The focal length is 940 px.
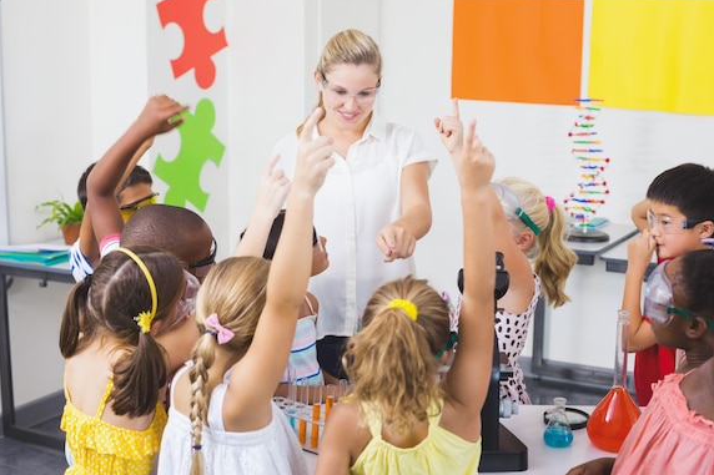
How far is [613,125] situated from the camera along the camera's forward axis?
4304 mm

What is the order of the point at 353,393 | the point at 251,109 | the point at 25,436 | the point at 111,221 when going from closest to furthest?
the point at 353,393 < the point at 111,221 < the point at 25,436 < the point at 251,109

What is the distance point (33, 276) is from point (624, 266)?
2.27m

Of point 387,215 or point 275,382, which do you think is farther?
point 387,215

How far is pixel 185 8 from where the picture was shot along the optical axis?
13.6 ft

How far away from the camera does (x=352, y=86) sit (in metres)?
2.31

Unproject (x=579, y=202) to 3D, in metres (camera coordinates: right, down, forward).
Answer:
(1.02, -0.16, 4.29)

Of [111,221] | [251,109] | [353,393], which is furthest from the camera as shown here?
[251,109]

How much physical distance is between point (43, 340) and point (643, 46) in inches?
114

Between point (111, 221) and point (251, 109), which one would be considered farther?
point (251, 109)

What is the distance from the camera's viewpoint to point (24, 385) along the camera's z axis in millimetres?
3873

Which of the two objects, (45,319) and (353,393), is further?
(45,319)

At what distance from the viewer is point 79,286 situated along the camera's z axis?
75.4 inches

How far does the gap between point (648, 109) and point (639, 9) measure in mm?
444

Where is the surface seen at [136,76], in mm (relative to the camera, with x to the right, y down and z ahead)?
(-916, -670, 3937)

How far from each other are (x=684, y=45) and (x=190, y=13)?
218 cm

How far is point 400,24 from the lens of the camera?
4711mm

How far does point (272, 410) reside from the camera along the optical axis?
5.43 ft

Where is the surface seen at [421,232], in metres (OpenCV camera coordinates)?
(0.16, -0.01, 2.28)

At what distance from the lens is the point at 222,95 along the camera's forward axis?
4530 millimetres

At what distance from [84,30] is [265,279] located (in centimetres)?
271

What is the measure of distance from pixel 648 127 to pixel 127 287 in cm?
305

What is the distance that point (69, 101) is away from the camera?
12.9 ft
